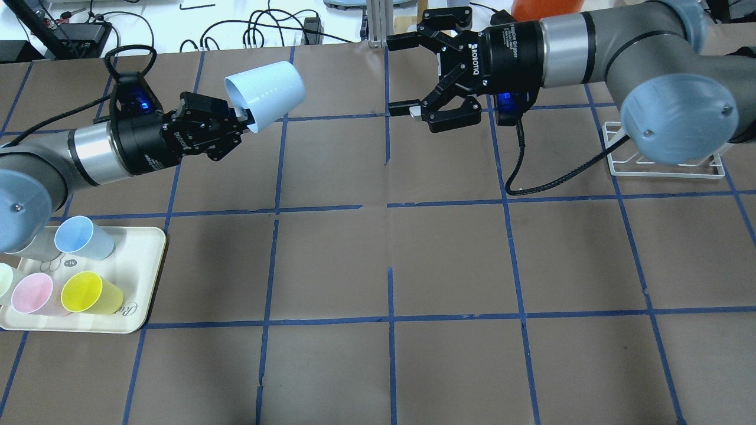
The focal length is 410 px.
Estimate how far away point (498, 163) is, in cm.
90.1
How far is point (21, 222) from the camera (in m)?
0.398
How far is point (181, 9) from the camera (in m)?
1.292
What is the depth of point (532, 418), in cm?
70.3
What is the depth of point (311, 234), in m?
0.866
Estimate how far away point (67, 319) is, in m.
0.813
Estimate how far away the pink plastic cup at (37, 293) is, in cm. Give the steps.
Opposite edges: (12, 291), (62, 295)
True size ≈ 9.7 cm
Size in the image = √((62 − 12)² + (295 − 291)²) = 50 px
Distance from the camera = focal length × true size / size in the image = 410 × 9.7 / 50 = 79.5 cm
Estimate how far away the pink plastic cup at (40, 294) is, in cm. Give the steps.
Opposite edges: (39, 315), (42, 273)
True size ≈ 8.0 cm
Size in the image = √((42 − 39)² + (315 − 273)²) = 42 px
Distance from the camera = focal length × true size / size in the image = 410 × 8.0 / 42 = 78.1 cm
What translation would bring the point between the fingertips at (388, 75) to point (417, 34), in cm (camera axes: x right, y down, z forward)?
3.4, -4.9, -0.1
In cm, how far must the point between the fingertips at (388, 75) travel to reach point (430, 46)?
6.4
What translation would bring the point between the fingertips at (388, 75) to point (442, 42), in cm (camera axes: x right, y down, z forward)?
6.2, -3.0, -2.1
